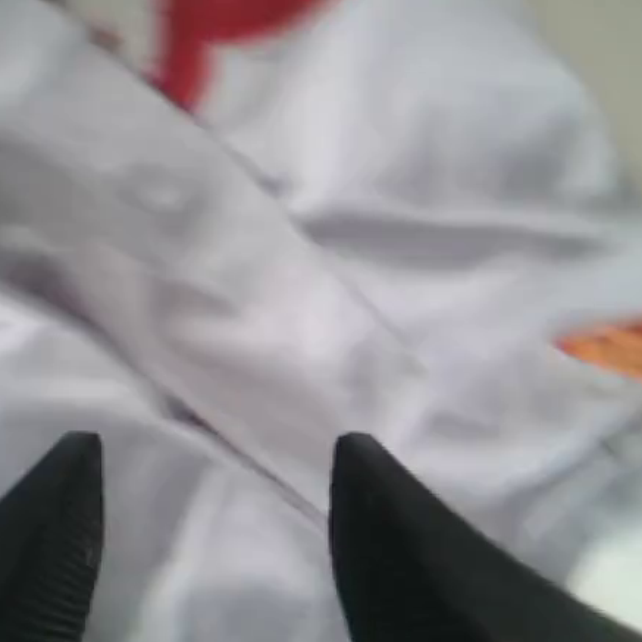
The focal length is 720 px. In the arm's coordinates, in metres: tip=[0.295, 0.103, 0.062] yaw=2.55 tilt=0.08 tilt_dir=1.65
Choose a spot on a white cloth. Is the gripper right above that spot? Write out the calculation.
White cloth: pixel (231, 298)
Spot straight below the gripper: (196, 292)
Offset right in the image ≈ 0.010 m
Offset up in the image ≈ -0.002 m
Image right, in the arm's axes = (cos(yaw), sin(yaw)) = (cos(2.55), sin(2.55)) = (-0.830, 0.558)
Image up, in the arm's axes = (-sin(yaw), cos(yaw)) = (-0.558, -0.830)
Move = offset right * image right + offset up * image up = 0.010 * (-0.830, 0.558) + (-0.002) * (-0.558, -0.830) = (-0.007, 0.007) m
New position = tip + move = (0.295, 0.103) + (-0.007, 0.007) = (0.288, 0.110) m
Distance to move = sqrt((-0.007)^2 + 0.007^2) = 0.010 m
Lined up (within 0.02 m)? 0.010 < 0.02, so yes
